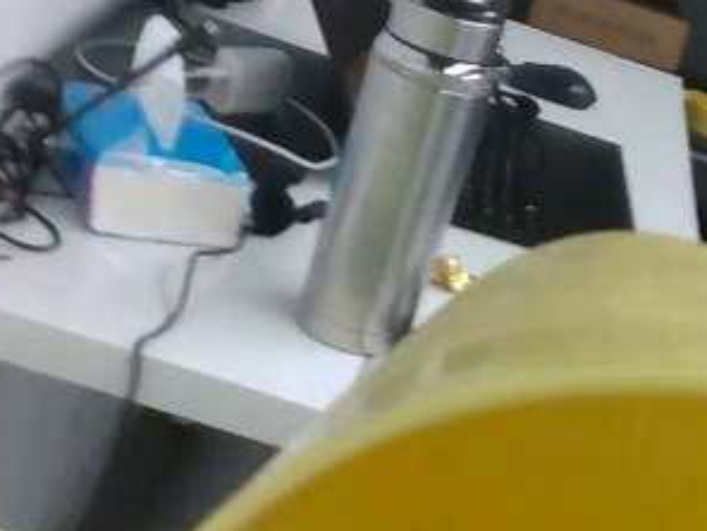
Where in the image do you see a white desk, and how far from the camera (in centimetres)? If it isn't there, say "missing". x=29, y=312, 74.1 centimetres
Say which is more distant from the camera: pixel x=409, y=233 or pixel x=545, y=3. pixel x=545, y=3
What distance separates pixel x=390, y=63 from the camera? approximately 73.1 centimetres
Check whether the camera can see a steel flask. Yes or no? yes
